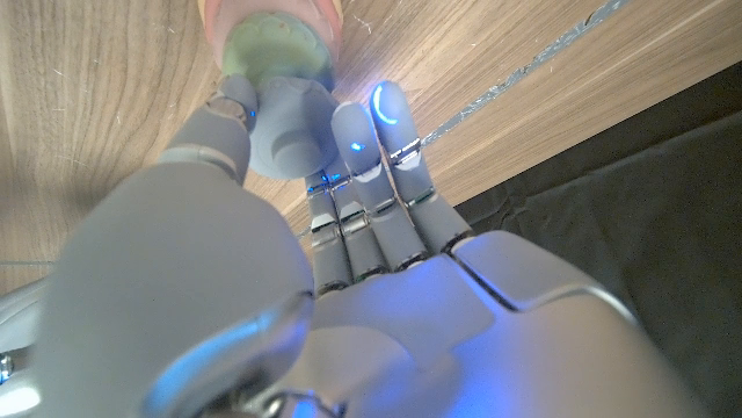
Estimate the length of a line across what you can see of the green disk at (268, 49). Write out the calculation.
Real span: about 5.5 cm
Endpoints: (224, 47), (329, 52)
Span in pixels = sqrt((329 - 224)^2 + (52 - 47)^2) = 105 px
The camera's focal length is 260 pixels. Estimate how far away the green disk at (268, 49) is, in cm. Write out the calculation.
Distance from the camera = focal length * real span / span in pixels = 260 * 5.5 / 105 = 13.6 cm
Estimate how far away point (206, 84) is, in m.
0.220
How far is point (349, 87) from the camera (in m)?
0.252
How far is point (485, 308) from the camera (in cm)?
6.2
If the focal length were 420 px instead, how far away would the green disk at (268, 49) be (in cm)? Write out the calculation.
Distance from the camera = focal length * real span / span in pixels = 420 * 5.5 / 105 = 22.0 cm
